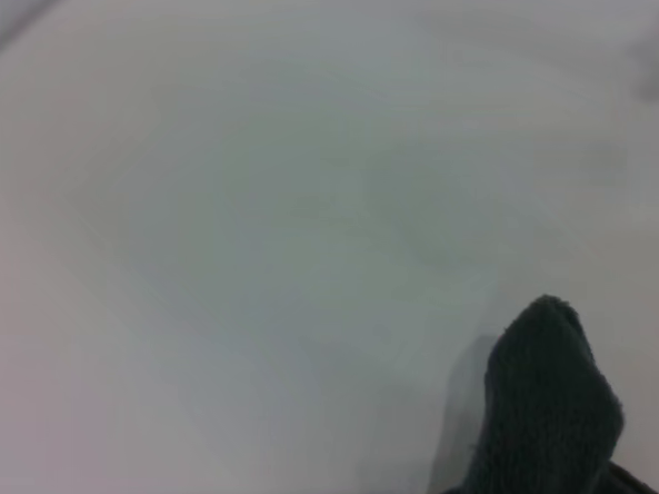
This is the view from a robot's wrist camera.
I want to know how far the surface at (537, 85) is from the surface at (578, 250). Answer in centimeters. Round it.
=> The distance is about 9 cm.
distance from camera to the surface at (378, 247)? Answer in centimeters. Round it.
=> Approximately 26 cm.
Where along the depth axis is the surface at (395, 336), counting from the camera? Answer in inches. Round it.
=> Estimated at 9 in.
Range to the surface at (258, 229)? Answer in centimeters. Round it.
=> The depth is 27 cm.
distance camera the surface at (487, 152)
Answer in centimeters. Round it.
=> Its depth is about 28 cm.
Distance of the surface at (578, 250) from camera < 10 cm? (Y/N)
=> N
